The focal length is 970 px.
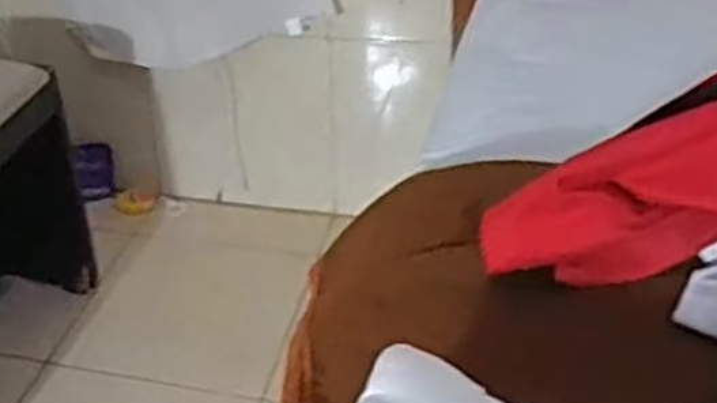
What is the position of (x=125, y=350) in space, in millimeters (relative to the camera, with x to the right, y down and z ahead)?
(-437, 280, 1808)

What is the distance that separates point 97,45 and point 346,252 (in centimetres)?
118.5

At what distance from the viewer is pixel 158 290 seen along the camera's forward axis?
1.945 meters

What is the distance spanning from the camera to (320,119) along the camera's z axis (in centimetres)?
195.8

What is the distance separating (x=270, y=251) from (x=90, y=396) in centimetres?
48.7

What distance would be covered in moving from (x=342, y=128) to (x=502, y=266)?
1139 mm

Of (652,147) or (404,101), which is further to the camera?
(404,101)

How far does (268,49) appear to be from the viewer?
1.911m

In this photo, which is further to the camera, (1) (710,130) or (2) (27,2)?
(2) (27,2)

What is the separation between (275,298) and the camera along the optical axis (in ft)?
6.312

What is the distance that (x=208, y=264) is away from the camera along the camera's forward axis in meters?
2.004

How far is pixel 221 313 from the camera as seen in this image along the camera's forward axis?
1.905 m

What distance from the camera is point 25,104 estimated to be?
5.229 ft

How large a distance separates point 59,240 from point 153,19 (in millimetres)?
499

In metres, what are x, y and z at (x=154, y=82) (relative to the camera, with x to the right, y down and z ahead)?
(-0.439, -0.255, 2.038)

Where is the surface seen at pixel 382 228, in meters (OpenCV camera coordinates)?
(0.023, 0.027, 1.052)

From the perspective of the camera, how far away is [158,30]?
1969mm

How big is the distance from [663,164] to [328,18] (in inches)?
42.98

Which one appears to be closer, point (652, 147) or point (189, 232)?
point (652, 147)

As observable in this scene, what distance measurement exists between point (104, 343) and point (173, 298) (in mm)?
178

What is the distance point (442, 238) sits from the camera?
101.1 cm
